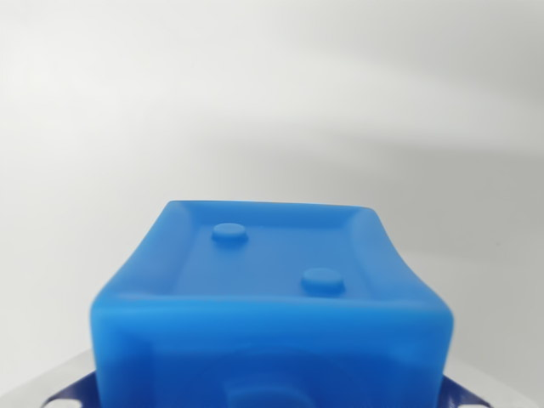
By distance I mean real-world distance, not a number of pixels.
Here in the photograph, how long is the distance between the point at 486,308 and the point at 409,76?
0.138 m

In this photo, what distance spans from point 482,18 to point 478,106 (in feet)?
0.133

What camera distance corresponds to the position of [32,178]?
0.223m

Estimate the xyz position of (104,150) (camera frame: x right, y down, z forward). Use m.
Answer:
(-0.088, -0.028, 0.220)

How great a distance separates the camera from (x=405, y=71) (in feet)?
0.689

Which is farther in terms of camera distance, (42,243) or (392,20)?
(42,243)

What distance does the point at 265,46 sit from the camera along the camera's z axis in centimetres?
20.7

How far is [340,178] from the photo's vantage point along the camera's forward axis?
0.224 metres

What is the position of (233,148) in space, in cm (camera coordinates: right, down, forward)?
(-2.3, -2.9, 22.0)

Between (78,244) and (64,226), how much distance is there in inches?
0.47

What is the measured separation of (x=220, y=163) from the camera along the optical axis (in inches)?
8.74

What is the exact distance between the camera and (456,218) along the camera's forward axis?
0.756ft

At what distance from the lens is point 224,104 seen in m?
0.214

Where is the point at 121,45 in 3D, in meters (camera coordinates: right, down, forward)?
(-0.075, -0.076, 0.206)

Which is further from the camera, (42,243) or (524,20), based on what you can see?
(42,243)

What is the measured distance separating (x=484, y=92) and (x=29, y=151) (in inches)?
9.02

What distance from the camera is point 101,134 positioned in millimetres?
218

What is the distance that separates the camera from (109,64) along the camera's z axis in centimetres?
20.9

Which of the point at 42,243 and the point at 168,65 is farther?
the point at 42,243

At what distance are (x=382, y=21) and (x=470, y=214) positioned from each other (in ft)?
0.357

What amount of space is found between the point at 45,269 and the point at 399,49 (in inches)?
8.56
